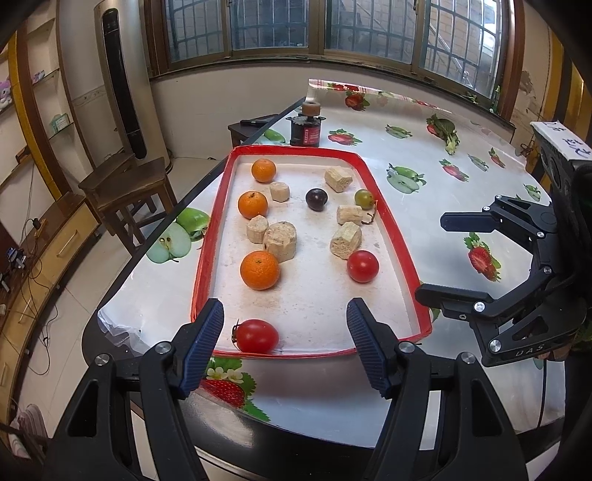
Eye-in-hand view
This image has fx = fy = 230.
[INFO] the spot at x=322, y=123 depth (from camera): 513 millimeters
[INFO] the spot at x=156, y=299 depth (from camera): 201 millimeters
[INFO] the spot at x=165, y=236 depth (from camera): 243 millimeters
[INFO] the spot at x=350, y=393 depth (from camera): 152 millimeters
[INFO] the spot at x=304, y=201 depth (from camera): 296 millimeters
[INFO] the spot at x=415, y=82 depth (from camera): 939 millimeters
